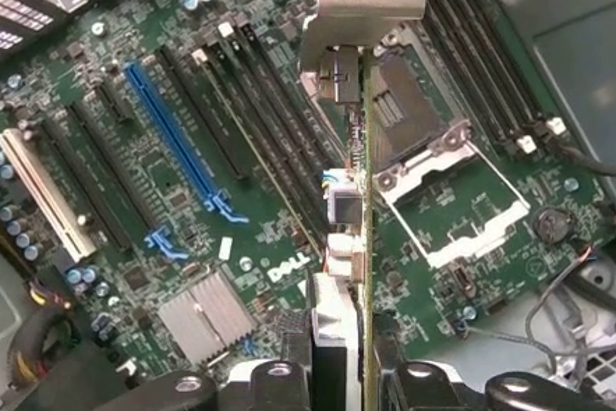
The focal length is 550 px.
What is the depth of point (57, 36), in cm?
32.2
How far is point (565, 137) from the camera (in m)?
0.328
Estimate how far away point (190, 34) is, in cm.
32.4
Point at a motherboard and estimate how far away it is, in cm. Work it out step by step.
Pixel: (160, 146)
Endpoints: (73, 293), (498, 4)
Size in the image = sqrt((498 - 73)^2 + (293 - 4)^2) = 514 px
Physical size ≈ 30.6 cm
Distance from the camera = focal length * physical size / size in the image = 550 * 30.6 / 514 = 32.7 cm
